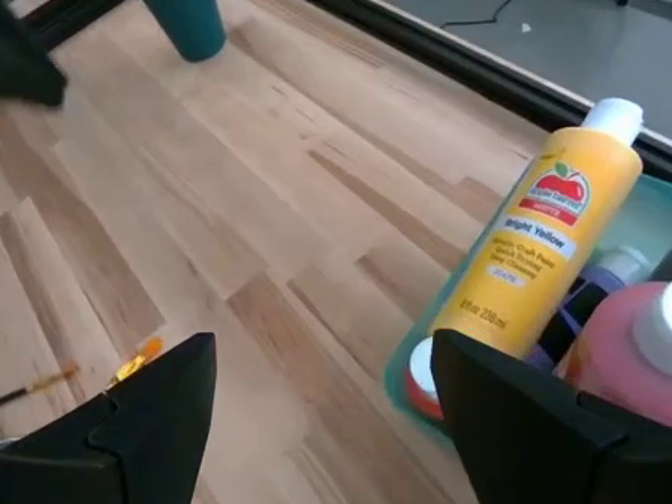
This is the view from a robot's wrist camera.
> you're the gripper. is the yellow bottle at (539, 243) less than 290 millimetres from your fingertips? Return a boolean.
True
